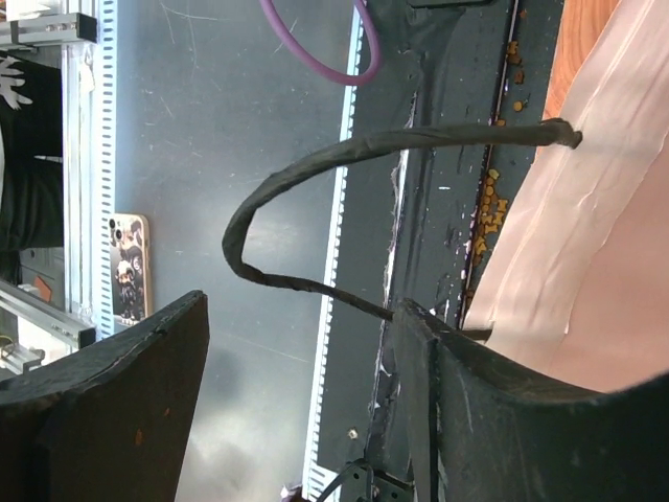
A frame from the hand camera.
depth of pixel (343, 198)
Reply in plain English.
Pixel (343, 198) is at a depth of 413 mm.
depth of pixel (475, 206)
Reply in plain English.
Pixel (475, 206) is at a depth of 358 mm.
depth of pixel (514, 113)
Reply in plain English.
Pixel (514, 113) is at a depth of 340 mm.
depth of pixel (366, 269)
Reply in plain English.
Pixel (366, 269) is at a depth of 409 mm.
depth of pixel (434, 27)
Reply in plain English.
Pixel (434, 27) is at a depth of 353 mm.
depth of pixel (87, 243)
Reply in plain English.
Pixel (87, 243) is at a depth of 634 mm.
